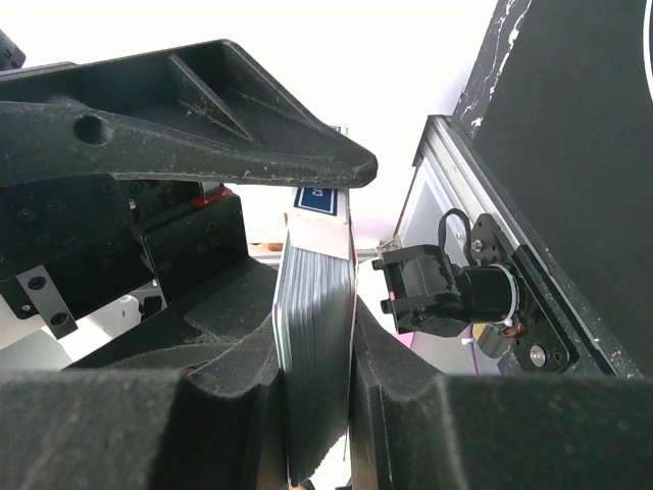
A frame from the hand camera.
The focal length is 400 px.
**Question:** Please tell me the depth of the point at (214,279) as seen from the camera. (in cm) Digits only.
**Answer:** 20.0

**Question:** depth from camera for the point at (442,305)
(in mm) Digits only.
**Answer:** 370

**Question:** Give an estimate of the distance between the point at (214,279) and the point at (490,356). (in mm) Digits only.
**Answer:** 390

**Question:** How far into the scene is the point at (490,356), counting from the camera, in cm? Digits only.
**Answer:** 47.6

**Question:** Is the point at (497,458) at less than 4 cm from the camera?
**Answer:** yes

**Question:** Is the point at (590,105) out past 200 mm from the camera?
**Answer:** yes

